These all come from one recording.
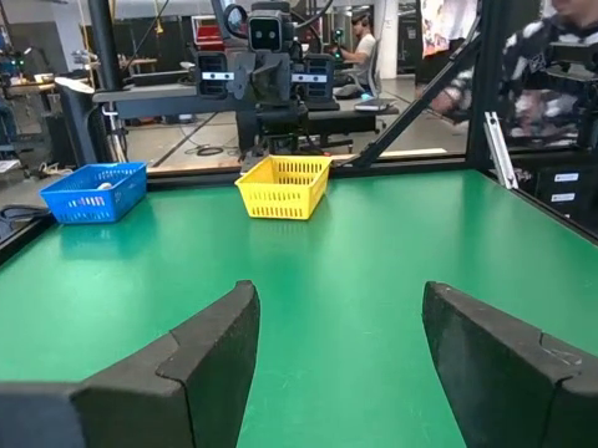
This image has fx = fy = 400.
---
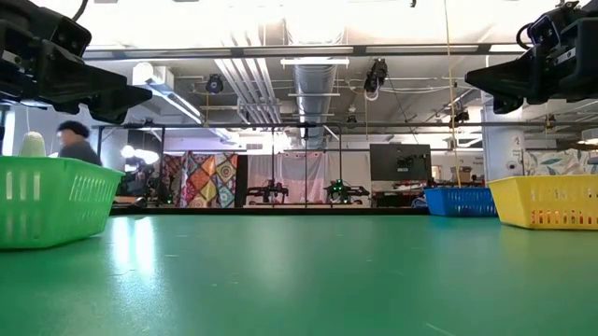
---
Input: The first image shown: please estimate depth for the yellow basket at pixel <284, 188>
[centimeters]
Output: ~57.0 centimetres
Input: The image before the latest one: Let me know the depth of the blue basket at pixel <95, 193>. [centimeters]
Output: ~58.6 centimetres
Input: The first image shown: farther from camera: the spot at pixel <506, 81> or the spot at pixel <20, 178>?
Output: the spot at pixel <20, 178>
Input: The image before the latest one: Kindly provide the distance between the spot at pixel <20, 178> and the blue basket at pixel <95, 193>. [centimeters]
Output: ~370.9 centimetres
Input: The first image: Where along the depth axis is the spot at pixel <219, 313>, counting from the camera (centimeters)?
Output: ~8.6 centimetres
